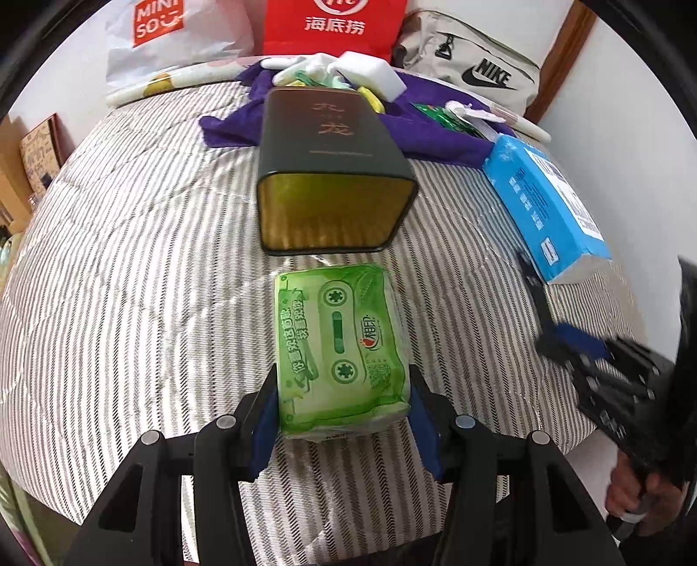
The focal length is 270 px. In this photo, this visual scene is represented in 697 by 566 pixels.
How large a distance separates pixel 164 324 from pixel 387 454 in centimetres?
13.9

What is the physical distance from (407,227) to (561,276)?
15.1 centimetres

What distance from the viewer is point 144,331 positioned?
12.1cm

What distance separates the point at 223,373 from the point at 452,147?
0.903ft

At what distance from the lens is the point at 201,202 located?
165mm

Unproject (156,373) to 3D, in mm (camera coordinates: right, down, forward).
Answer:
(-100, 38, 114)

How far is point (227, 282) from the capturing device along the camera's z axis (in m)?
0.143

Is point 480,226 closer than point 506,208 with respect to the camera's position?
Yes

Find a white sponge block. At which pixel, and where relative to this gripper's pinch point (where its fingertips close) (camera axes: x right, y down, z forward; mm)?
(370, 73), offset (27, -266, 66)

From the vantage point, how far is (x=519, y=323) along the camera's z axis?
17.1 cm

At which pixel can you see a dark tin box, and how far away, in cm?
(335, 209), 12.9 cm

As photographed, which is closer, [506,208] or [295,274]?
[295,274]

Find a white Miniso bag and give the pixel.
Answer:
[165, 34]

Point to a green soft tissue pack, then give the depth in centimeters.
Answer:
(340, 343), 10.6 centimeters

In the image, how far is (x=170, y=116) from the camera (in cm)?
21.4

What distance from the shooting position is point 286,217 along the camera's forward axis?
0.129m

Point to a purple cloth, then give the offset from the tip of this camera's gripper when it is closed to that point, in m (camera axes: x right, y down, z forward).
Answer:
(435,130), offset (0.087, -0.198, 0.075)

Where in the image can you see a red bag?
[335, 26]

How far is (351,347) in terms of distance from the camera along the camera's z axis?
0.106 meters

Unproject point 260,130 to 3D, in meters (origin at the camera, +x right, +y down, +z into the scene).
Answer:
(-0.070, -0.143, 0.181)

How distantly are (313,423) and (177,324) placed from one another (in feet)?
0.309

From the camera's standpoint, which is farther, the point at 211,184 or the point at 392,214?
the point at 211,184

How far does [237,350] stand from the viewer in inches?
5.08
